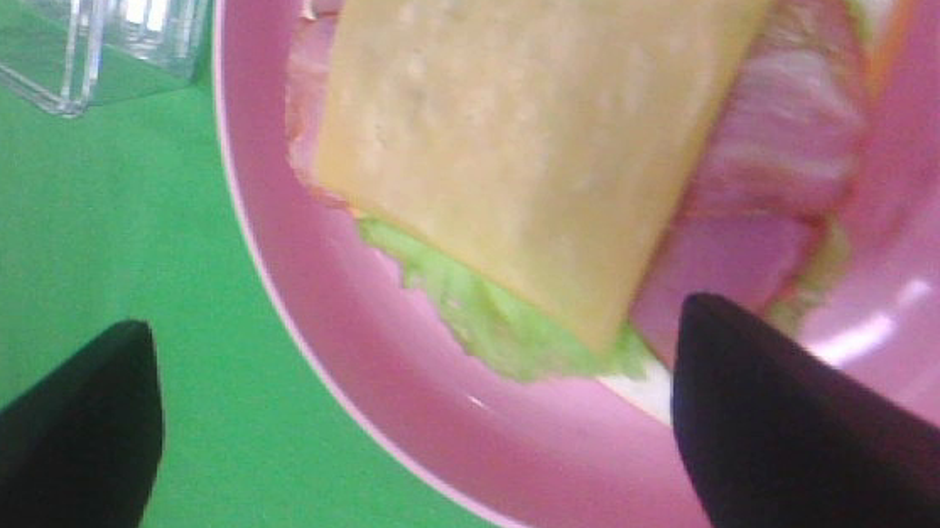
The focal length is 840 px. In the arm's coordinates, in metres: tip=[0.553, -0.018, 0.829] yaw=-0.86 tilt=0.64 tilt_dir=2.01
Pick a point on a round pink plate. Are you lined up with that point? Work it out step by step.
Round pink plate: at (556, 459)
Where the gripper would land, going straight down: (577, 251)
Gap right in the image ≈ -0.009 m
Gap up in the image ≈ -0.056 m
Image right, in the arm's axes = (cos(yaw), sin(yaw)) = (cos(-0.86), sin(-0.86)) = (0.652, -0.758)
Image up, in the arm's axes = (-sin(yaw), cos(yaw)) = (0.758, 0.652)
Move = gap right × image right + gap up × image up = -0.009 × (0.652, -0.758) + (-0.056) × (0.758, 0.652) = (-0.048, -0.030) m
New position = tip + move = (0.553, -0.018) + (-0.048, -0.030) = (0.505, -0.048) m
Distance to move = √((-0.048)² + (-0.030)²) = 0.057 m
Lined up (within 0.02 m)? 0.057 ≥ 0.02, so no
